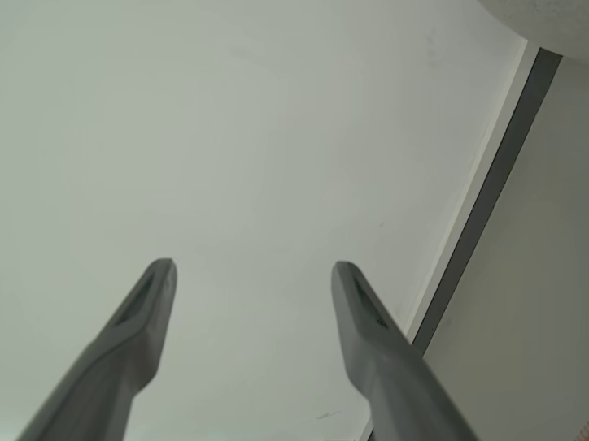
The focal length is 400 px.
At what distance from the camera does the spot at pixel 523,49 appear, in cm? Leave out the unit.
61.6
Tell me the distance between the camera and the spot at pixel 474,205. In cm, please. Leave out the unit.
72.6
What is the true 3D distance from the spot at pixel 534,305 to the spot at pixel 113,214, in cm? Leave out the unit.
68.6
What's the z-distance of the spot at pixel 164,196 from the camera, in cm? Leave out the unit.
64.4
